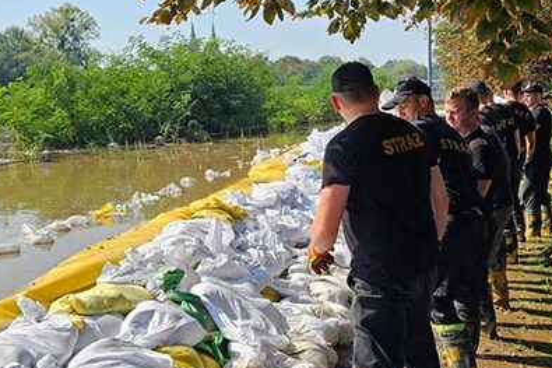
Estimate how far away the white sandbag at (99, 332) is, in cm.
323.7
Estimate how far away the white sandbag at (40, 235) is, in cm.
766.4
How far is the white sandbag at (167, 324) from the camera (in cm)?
315.2
